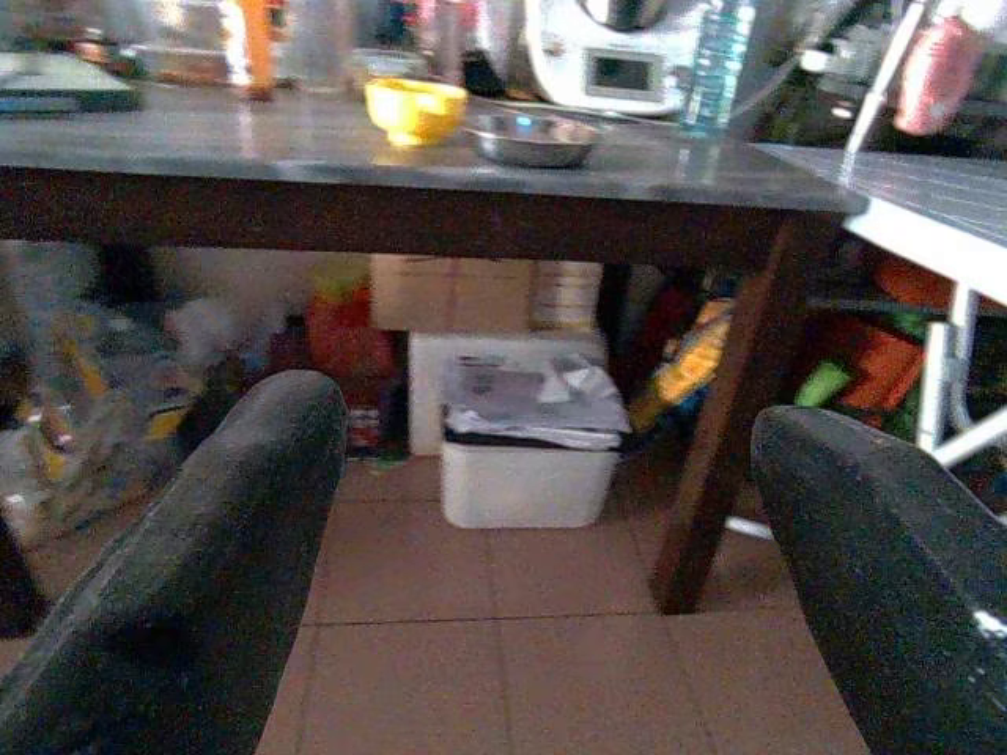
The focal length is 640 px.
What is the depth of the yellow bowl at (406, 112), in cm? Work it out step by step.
True size: about 10.7 cm
Endpoints: (368, 112), (463, 112)
Size in pixels = 463 - 368 = 95 px
Distance from the camera = focal length * true size / size in pixels = 640 * 10.7 / 95 = 72.1 cm
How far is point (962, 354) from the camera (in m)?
0.866
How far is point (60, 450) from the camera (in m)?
1.101
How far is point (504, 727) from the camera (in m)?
0.898
